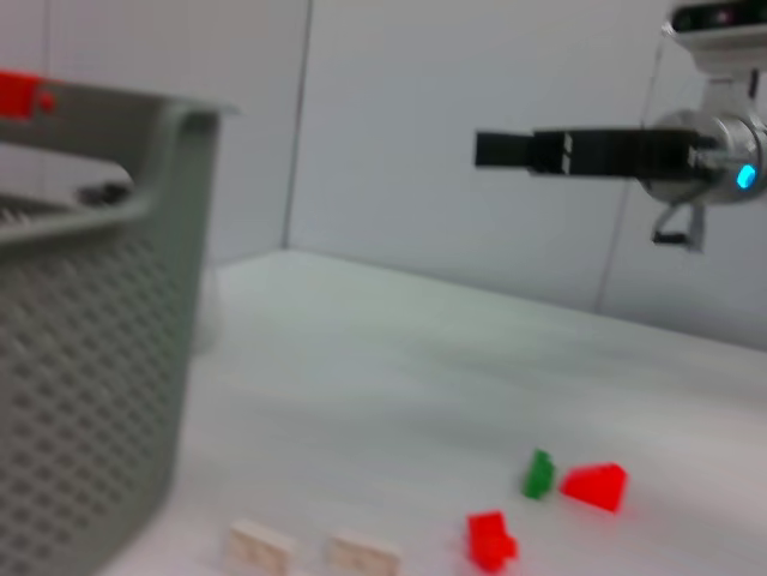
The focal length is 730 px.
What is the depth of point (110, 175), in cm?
60.9
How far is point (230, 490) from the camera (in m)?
0.38
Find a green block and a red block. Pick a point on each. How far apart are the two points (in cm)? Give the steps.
Green block: at (539, 479), depth: about 40.7 cm
Red block: at (597, 486), depth: about 41.1 cm
Offset in the image plane: about 3.3 cm
Depth offset = 41.1 - 40.7 = 0.4 cm
Distance = sqrt(offset in the image plane^2 + depth offset^2) = sqrt(3.3^2 + 0.4^2) = 3.3 cm
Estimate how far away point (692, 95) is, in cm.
75.6
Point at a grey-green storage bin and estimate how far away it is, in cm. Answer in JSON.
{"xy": [100, 282], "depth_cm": 24.8}
